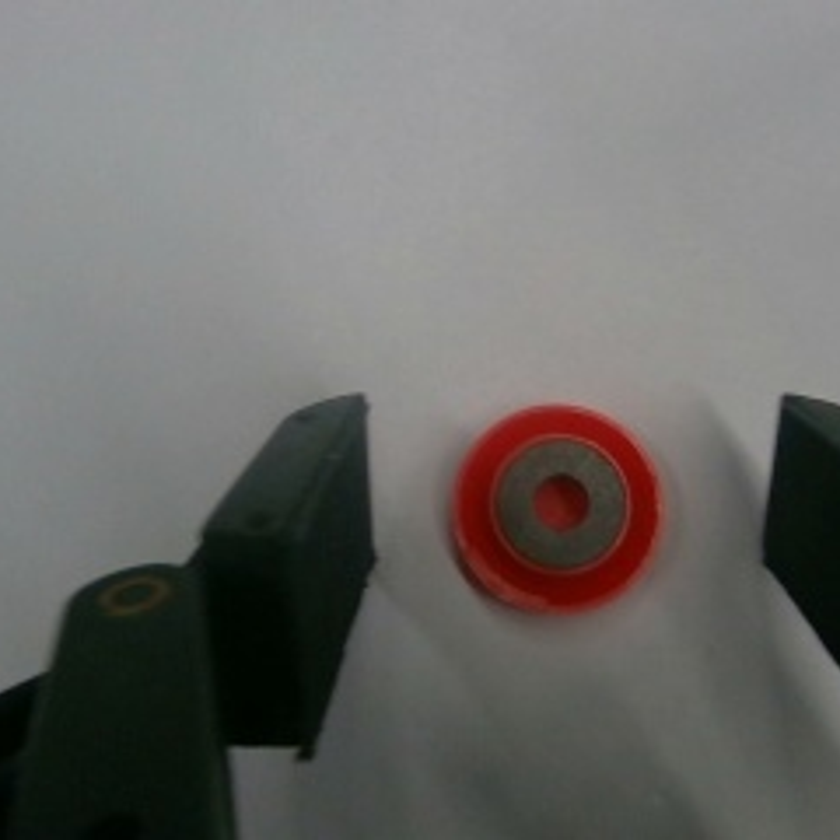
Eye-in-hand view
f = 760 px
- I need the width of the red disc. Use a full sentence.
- The span of the red disc from edge to edge is 2.9cm.
